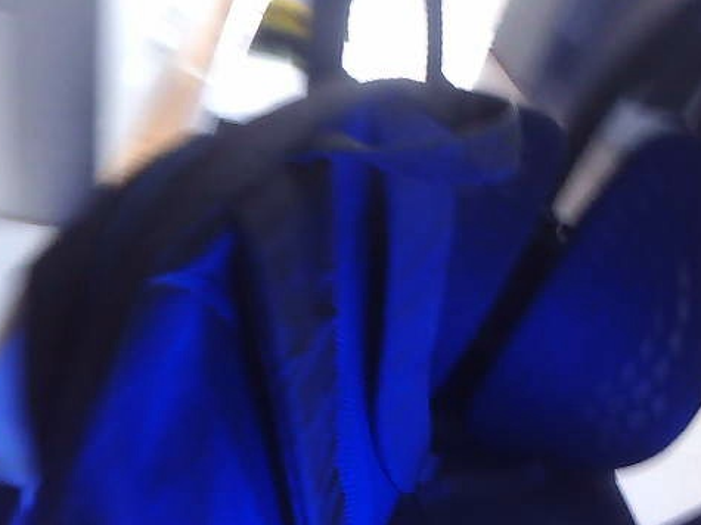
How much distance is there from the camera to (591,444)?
2.258 feet

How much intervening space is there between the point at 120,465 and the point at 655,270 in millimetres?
504

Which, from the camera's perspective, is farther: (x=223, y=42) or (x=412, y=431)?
(x=223, y=42)

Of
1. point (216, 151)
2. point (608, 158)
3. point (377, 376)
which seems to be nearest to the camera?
point (216, 151)

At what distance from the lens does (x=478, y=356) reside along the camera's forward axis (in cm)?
67.7

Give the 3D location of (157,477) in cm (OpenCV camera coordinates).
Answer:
(-7.3, 8.2, 25.4)

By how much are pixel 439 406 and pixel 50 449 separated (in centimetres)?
54.4

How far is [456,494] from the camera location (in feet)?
2.182

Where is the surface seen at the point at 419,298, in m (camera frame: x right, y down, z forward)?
(0.043, 0.022, 0.409)

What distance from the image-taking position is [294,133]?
272 mm

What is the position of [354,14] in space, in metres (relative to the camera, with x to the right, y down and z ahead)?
(0.004, -0.213, 0.587)

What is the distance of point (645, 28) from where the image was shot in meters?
0.647

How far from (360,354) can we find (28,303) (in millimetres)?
184

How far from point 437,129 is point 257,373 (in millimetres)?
157

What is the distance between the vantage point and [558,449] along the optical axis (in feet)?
2.300

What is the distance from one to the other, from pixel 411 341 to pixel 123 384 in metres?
0.222

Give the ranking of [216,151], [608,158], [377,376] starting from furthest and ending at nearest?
[608,158] > [377,376] > [216,151]

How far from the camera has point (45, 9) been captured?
0.335 meters

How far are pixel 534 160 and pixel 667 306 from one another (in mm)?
193

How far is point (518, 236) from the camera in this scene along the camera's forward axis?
1.955ft

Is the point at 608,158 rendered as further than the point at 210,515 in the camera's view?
Yes

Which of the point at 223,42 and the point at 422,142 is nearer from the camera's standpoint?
the point at 422,142

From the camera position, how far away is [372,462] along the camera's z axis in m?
0.452
